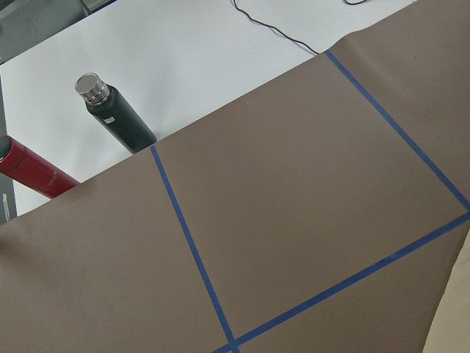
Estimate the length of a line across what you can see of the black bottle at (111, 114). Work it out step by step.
True size ≈ 6.4 cm
Edges: (102, 124), (125, 101)
Size in the image = √((125 − 102)² + (124 − 101)²) = 33 px
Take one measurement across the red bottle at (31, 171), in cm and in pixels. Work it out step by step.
True size ≈ 6.0 cm
Edges: (23, 184), (41, 157)
Size in the image = √((41 − 23)² + (184 − 157)²) = 32 px
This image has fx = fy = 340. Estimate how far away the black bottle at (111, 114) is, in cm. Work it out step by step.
Depth = focal length × true size ÷ size in the image = 340 × 6.4 ÷ 33 = 65.9 cm
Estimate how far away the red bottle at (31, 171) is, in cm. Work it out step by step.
Depth = focal length × true size ÷ size in the image = 340 × 6.0 ÷ 32 = 63.8 cm
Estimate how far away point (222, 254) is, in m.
0.558
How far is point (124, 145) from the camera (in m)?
0.754
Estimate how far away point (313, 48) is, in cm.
83.0
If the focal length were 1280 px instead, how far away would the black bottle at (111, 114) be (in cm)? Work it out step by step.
Depth = focal length × true size ÷ size in the image = 1280 × 6.4 ÷ 33 = 248.2 cm
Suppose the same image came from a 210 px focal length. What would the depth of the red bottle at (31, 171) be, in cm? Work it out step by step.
Depth = focal length × true size ÷ size in the image = 210 × 6.0 ÷ 32 = 39.4 cm
